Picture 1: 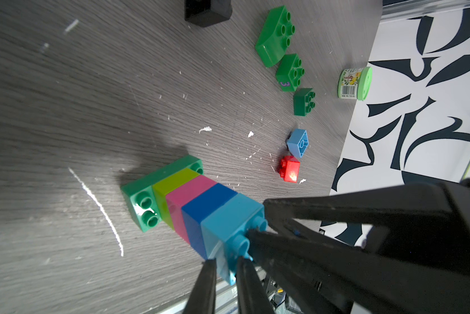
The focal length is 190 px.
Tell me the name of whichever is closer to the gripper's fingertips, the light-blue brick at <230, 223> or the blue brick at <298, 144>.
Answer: the light-blue brick
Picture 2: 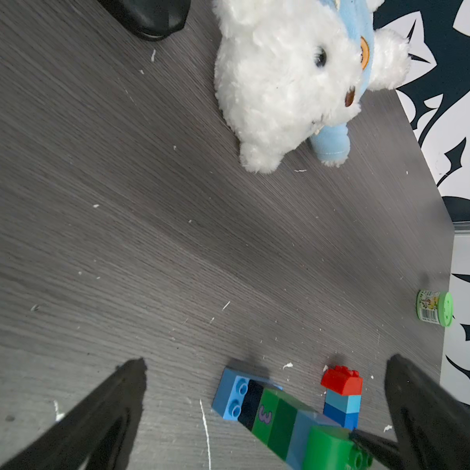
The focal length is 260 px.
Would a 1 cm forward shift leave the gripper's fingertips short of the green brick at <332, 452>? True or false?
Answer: true
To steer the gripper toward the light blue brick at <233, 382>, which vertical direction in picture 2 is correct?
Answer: down
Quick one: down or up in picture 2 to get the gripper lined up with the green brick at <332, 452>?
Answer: down
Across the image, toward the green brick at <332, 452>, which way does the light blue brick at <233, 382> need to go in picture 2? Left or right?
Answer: right
